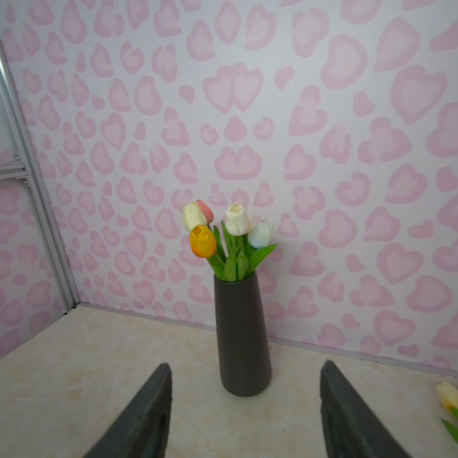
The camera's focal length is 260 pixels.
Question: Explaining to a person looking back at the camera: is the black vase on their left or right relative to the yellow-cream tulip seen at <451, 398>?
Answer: right

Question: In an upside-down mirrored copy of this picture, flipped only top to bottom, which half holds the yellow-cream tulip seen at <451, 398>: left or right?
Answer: right

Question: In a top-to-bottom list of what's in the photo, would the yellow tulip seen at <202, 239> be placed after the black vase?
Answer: no

